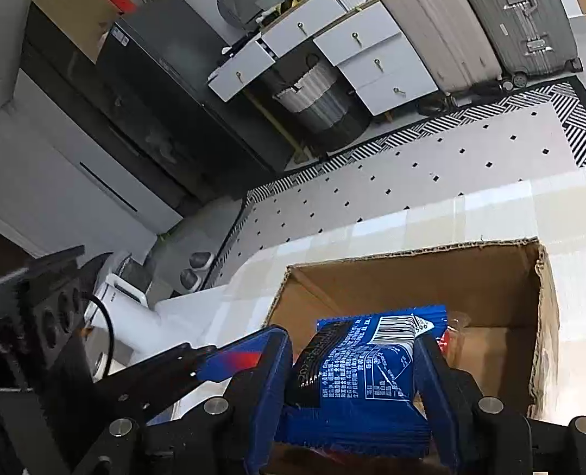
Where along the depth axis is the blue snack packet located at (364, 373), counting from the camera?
11 cm

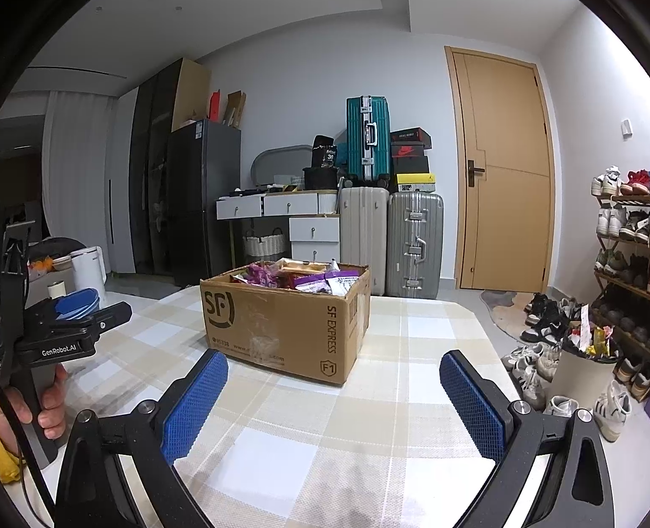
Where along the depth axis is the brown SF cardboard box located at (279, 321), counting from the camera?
29 cm

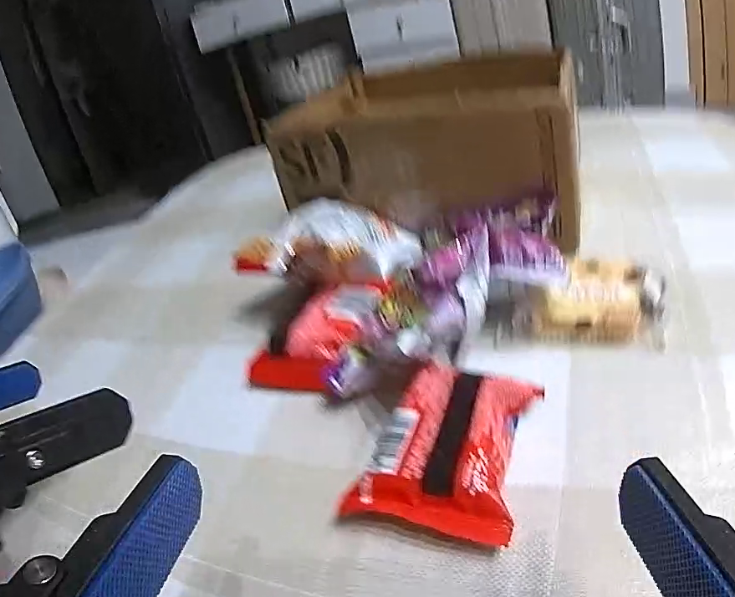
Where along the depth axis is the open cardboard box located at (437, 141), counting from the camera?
31 cm

